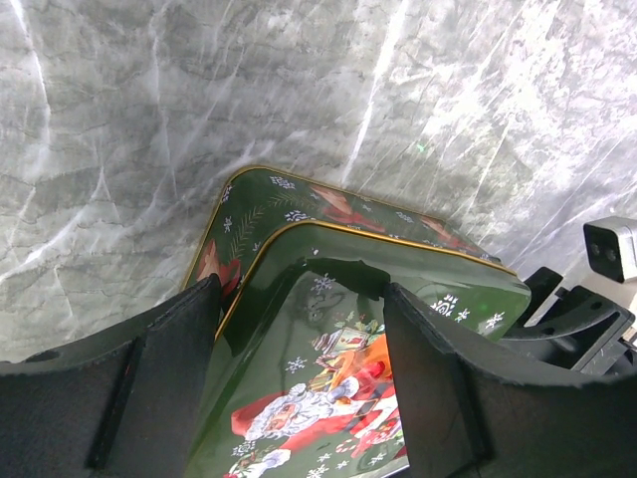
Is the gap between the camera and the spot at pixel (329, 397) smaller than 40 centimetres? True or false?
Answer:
true
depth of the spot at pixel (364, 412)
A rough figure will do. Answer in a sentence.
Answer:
The z-distance from the camera to the spot at pixel (364, 412) is 21 centimetres.
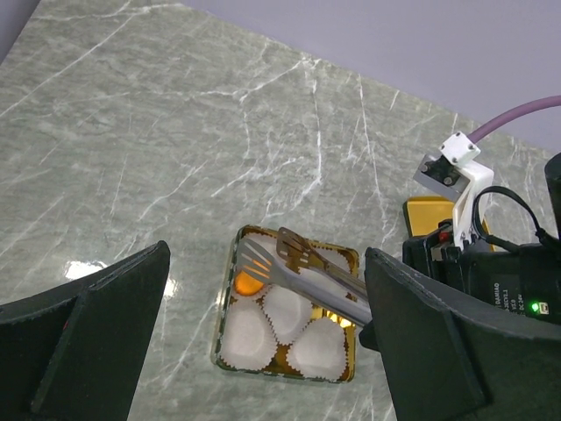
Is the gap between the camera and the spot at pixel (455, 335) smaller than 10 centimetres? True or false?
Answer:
true
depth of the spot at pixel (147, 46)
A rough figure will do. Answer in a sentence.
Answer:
The z-distance from the camera to the spot at pixel (147, 46) is 54 centimetres.
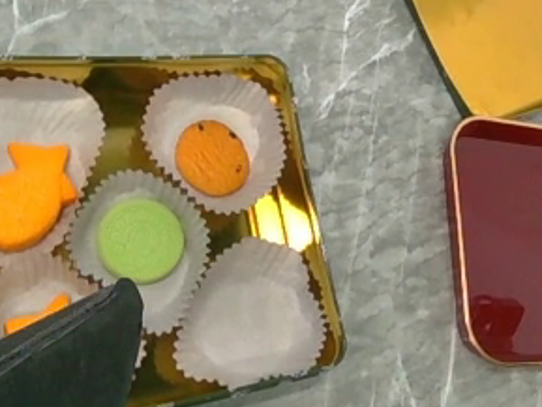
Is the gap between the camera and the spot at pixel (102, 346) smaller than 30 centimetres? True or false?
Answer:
true
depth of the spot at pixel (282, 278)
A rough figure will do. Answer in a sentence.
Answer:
The z-distance from the camera to the spot at pixel (282, 278) is 41 centimetres.
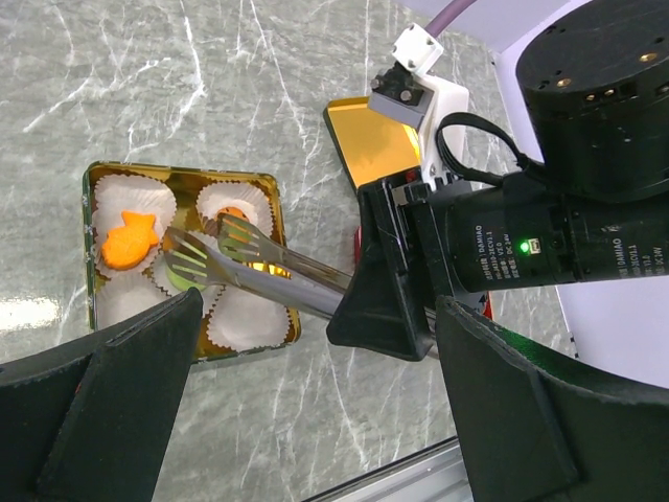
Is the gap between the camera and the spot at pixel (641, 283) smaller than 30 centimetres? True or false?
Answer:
false
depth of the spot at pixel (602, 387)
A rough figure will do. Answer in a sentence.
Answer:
The z-distance from the camera to the spot at pixel (602, 387) is 7 centimetres.
